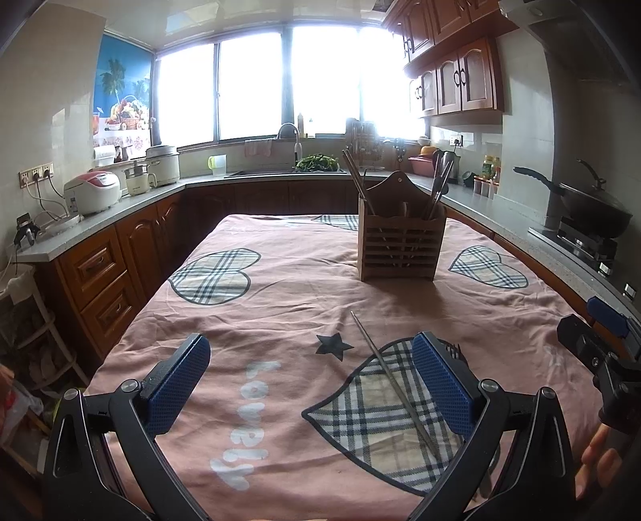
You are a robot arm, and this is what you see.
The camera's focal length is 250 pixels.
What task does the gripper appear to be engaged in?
It appears to be handling chopsticks, either picking up the loose one or placing it in the holder.
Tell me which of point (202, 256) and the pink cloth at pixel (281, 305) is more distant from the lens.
point (202, 256)
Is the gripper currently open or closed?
It is open.
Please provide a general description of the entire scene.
The photo shows a bright kitchen with brown wooden cabinets and a grey countertop running beneath wide windows. In the foreground, a surface is covered with a pink cloth decorated with plaid hearts, on which stand a slatted holder of utensils and a single loose stick. Small appliances line the counter on the left, and a dark wok rests on a stove on the right.
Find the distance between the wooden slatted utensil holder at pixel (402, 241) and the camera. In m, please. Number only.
0.39
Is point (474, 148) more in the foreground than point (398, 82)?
yep
